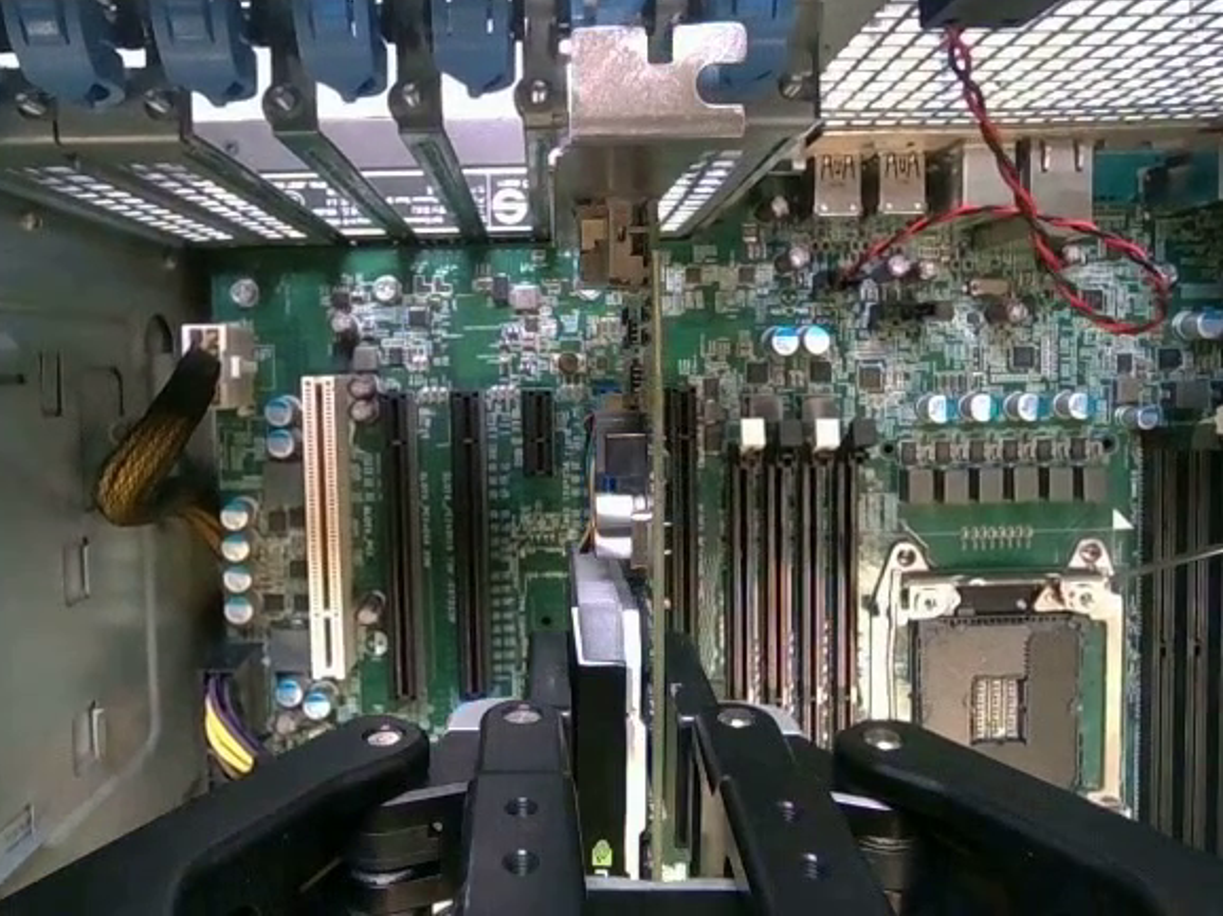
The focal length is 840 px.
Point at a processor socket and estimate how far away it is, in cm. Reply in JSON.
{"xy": [991, 688], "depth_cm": 24.7}
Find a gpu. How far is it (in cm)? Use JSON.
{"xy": [604, 608], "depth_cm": 14.2}
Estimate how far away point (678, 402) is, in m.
0.236
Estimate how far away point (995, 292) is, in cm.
24.1
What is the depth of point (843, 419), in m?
0.244
